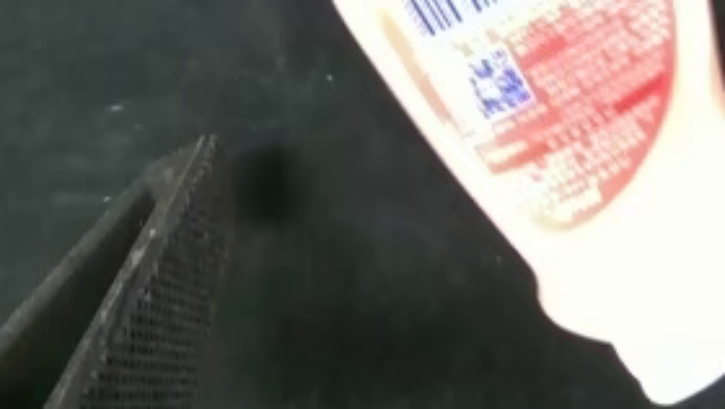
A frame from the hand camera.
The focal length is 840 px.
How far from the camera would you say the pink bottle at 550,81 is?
118mm
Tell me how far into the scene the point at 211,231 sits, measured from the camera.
118mm
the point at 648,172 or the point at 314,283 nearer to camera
the point at 648,172
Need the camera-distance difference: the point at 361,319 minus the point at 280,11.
28mm
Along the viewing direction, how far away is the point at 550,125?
122mm
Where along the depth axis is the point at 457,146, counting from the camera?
128mm
